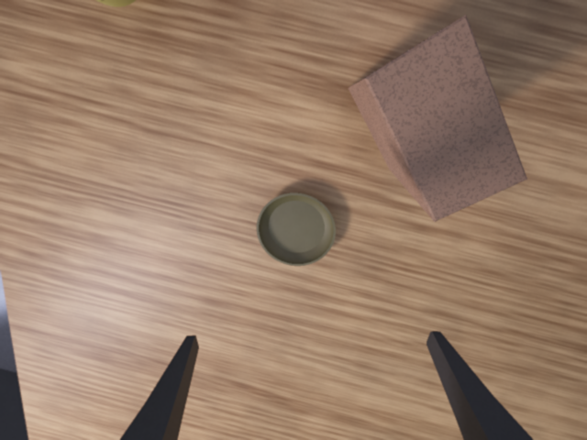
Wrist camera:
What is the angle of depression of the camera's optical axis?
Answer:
Approximately 68 degrees
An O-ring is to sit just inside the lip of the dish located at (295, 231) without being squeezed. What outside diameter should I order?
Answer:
Approximately 2.2 in
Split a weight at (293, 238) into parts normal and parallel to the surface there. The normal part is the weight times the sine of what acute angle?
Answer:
Approximately 90 degrees
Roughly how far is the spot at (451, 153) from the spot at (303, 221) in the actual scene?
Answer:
Approximately 5.4 in
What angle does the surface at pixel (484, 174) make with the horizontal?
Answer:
Approximately 0 degrees
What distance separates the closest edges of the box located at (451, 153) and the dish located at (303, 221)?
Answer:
Approximately 2.0 in
